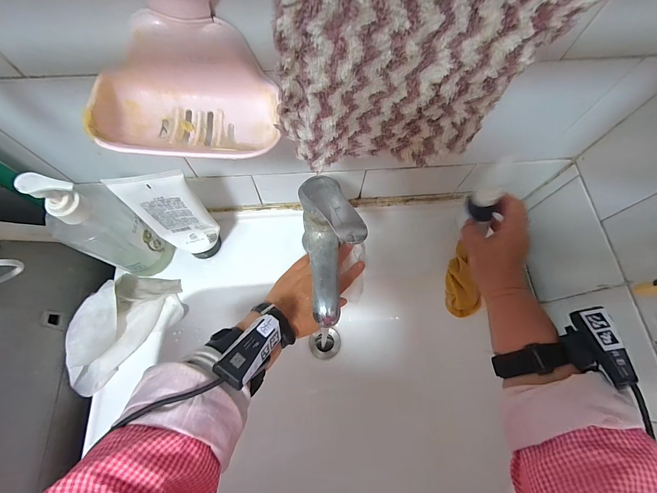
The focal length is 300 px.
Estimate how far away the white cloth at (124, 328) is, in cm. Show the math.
Edge pixels: (69, 381), (180, 281)
Physical size ≈ 19.9 cm
Apparent size = √((180 − 69)² + (381 − 281)²) = 149 px
Distance from the camera = focal length × physical size ÷ apparent size = 300 × 19.9 ÷ 149 = 40.1 cm
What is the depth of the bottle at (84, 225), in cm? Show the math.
Edge pixels: (14, 180), (172, 259)
Physical size ≈ 20.8 cm
Apparent size = √((172 − 14)² + (259 − 180)²) = 177 px
Distance from the camera = focal length × physical size ÷ apparent size = 300 × 20.8 ÷ 177 = 35.3 cm
